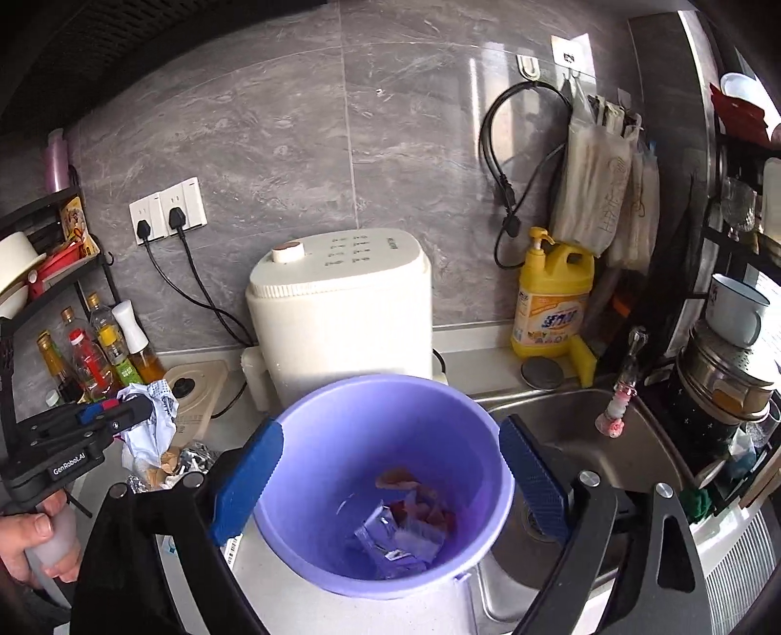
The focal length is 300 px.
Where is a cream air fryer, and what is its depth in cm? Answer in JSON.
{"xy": [340, 305], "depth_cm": 25.7}
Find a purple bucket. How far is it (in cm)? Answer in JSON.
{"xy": [356, 428], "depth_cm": 28.6}
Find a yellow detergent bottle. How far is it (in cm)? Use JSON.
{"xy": [557, 281], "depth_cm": 42.4}
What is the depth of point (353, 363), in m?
0.29
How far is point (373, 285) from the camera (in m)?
0.26
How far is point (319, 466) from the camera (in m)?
0.27
